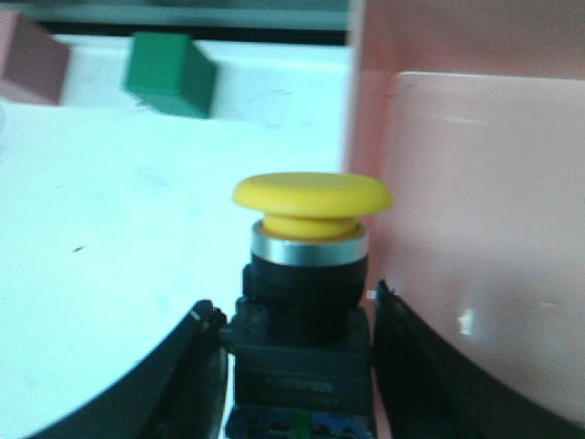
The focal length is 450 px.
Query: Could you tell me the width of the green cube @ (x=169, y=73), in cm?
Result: 6.6 centimeters
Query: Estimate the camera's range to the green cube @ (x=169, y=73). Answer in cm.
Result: 31.7 centimeters
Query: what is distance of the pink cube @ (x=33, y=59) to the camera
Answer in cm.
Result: 38.4 centimeters
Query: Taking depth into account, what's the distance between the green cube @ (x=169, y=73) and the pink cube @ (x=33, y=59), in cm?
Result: 15.2 centimeters
